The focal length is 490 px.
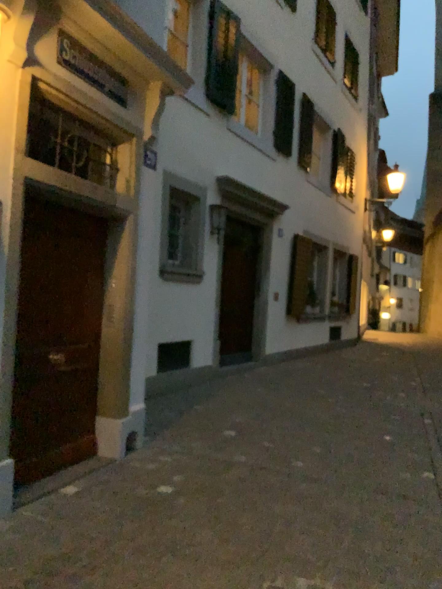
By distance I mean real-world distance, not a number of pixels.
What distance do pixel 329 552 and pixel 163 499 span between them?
3.41 ft

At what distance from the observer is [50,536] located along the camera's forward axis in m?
2.56

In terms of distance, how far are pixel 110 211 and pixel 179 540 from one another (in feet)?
7.50

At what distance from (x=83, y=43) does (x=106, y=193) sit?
0.96m

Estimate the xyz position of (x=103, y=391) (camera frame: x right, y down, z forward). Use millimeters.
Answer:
(-888, 786, 3770)

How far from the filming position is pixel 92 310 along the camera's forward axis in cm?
377

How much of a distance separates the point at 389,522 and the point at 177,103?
12.6ft

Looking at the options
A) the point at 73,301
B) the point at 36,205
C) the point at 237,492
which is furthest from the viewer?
the point at 73,301

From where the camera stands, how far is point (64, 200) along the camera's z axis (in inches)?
125

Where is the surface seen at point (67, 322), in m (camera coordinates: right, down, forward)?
(-1.07, 0.24, 3.46)

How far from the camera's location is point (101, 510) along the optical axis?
9.42 ft

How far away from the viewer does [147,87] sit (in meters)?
3.79

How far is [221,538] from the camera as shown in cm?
265

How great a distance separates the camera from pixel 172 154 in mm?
4918

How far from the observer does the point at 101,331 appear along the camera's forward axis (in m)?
3.80

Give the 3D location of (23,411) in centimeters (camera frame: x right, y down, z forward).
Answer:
(-118, 74, 297)

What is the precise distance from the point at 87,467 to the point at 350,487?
6.11 ft

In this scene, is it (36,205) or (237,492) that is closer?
(36,205)

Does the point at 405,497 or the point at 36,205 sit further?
the point at 405,497

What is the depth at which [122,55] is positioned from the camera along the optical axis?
342 centimetres

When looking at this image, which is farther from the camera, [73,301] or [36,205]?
[73,301]

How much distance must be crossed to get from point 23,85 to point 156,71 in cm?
125

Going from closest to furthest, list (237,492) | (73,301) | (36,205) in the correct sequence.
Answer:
1. (36,205)
2. (237,492)
3. (73,301)
